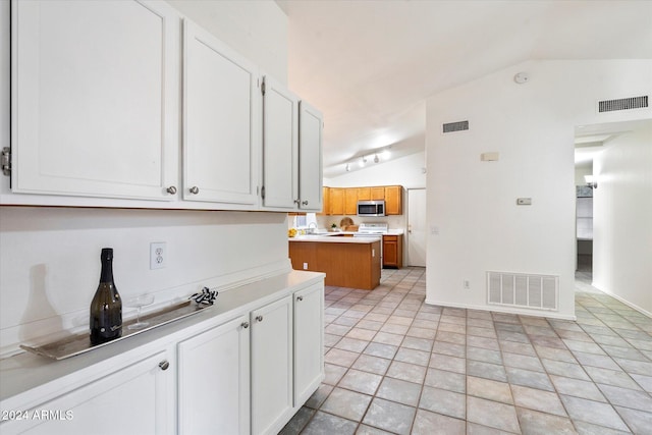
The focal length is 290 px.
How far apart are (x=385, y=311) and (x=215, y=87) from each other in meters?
3.52

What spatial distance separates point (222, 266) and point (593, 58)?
188 inches

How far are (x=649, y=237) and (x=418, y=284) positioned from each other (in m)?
3.17

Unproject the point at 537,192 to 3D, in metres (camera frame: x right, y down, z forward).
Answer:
(2.74, -0.33, 3.82)

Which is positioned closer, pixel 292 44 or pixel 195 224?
pixel 195 224

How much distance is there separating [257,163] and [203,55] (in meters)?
0.58

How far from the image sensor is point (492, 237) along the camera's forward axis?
4039 mm

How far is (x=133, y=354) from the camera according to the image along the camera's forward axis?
0.94 m

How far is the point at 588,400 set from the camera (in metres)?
2.09

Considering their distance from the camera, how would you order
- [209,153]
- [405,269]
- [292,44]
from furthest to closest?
1. [405,269]
2. [292,44]
3. [209,153]

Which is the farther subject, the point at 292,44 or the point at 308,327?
the point at 292,44

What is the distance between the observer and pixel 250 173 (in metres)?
1.64

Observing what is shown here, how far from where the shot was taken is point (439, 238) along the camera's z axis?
4.34 meters

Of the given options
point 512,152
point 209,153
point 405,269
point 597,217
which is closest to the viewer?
point 209,153

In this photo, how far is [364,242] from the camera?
5.15 meters

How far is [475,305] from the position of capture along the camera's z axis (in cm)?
413

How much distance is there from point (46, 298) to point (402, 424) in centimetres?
196

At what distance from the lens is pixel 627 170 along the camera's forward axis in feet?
13.6

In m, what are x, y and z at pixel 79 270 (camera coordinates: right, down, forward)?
(-0.92, 0.20, 1.10)

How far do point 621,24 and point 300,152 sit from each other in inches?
140

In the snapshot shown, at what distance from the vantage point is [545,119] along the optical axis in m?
3.78

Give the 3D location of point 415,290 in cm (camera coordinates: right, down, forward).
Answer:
(156, 129, 516)

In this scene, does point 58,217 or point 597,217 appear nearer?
point 58,217
